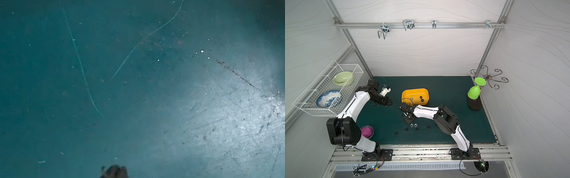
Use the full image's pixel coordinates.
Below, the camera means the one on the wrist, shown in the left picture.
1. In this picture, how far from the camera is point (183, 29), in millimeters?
219 millimeters or so.
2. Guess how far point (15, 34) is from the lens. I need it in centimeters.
Looks like 23.2 centimeters.
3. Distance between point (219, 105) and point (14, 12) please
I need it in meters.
Close to 0.193 meters.
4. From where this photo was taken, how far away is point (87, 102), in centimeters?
Depth: 24.4 centimeters.
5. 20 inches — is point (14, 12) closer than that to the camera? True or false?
True.
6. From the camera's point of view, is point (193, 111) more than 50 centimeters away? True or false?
False.
